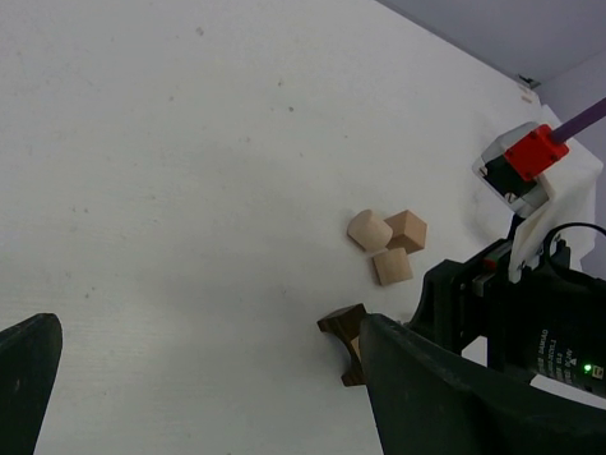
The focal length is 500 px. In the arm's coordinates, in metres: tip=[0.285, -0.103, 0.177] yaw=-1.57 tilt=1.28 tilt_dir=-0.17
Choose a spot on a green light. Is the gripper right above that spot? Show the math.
Green light: at (587, 368)
Where the gripper would land: (60, 410)
Offset right in the image: about 0.227 m
Offset up in the image: about 0.016 m
Image right, in the arm's axes = (cos(yaw), sin(yaw)) = (cos(-1.57), sin(-1.57)) = (0.001, -1.000)
Image up, in the arm's axes = (-sin(yaw), cos(yaw)) = (1.000, 0.001)
Move = offset right * image right + offset up * image up = 0.227 * (0.001, -1.000) + 0.016 * (1.000, 0.001) = (0.016, -0.227) m
New position = tip + move = (0.285, -0.103) + (0.016, -0.227) = (0.301, -0.330) m
Length of the move = sqrt(0.016^2 + (-0.227)^2) = 0.228 m
Lined up (within 0.02 m)? 0.228 >= 0.02, so no
